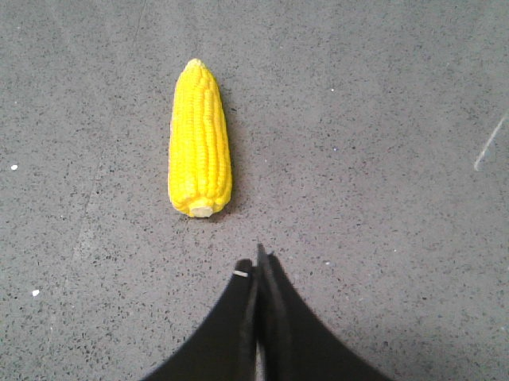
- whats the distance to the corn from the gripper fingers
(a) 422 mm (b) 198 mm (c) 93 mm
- b
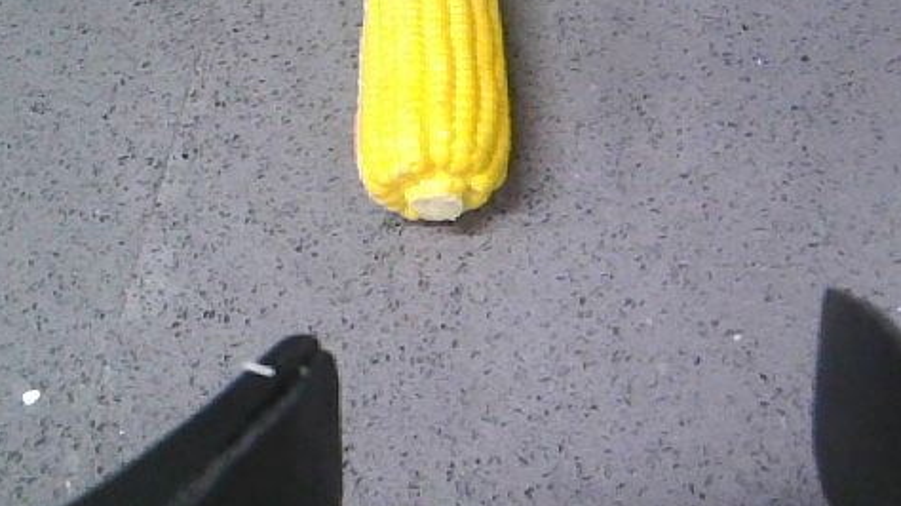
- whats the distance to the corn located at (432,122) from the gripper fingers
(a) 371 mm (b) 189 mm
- b
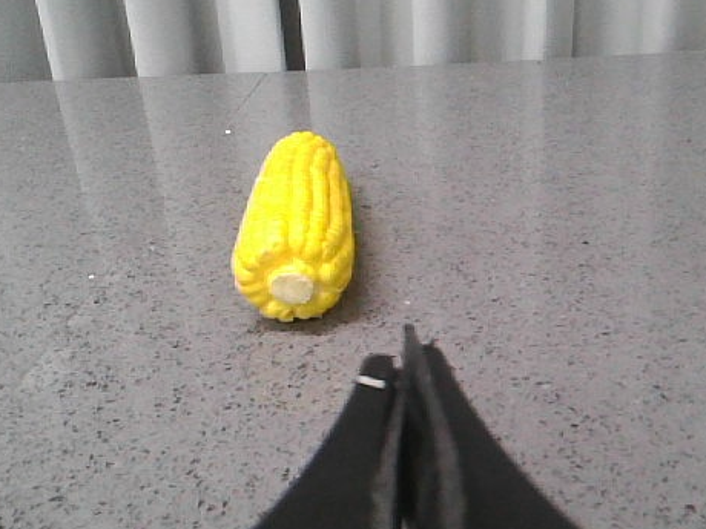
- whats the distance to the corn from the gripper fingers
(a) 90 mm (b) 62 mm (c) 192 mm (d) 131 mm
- c
